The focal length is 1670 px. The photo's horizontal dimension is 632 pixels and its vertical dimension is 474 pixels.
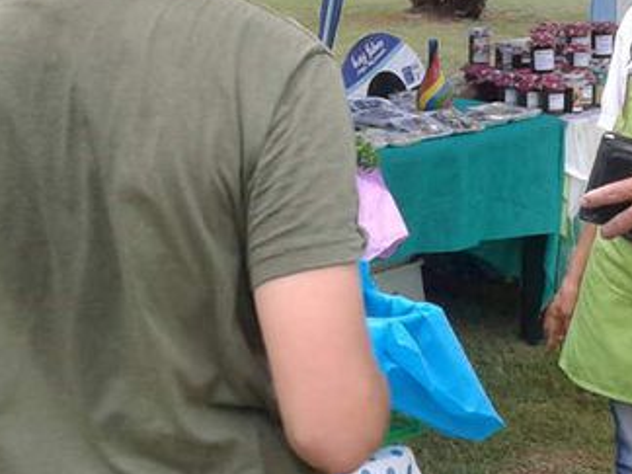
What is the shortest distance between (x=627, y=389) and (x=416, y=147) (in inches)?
91.9

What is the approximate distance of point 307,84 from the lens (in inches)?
53.9

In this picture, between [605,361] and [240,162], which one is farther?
[605,361]

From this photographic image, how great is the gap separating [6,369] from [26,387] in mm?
22

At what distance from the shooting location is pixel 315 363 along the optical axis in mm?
1359

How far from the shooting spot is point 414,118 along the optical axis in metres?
5.80

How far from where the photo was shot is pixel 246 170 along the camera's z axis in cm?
135

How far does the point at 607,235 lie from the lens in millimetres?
2117

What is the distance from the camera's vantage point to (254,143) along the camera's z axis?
1.35m

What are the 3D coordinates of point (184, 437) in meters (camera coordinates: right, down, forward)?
(-0.11, 0.17, 1.41)

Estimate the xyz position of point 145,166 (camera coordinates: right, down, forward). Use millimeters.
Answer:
(-138, -57, 1354)

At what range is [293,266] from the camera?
1344 mm

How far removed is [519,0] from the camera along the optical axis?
17.4 metres

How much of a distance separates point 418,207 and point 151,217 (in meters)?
4.14

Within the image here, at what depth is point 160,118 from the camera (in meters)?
1.35

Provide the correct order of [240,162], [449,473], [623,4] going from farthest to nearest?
[623,4] → [449,473] → [240,162]

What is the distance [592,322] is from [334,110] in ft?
6.48

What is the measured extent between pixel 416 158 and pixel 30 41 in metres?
4.08

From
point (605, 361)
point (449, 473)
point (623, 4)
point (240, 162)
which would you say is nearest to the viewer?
point (240, 162)

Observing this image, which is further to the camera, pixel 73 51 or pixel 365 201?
pixel 365 201

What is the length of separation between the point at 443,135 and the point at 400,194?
0.28 metres

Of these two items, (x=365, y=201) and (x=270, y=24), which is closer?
(x=270, y=24)

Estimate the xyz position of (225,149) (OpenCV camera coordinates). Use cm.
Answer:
(-7, -7, 135)
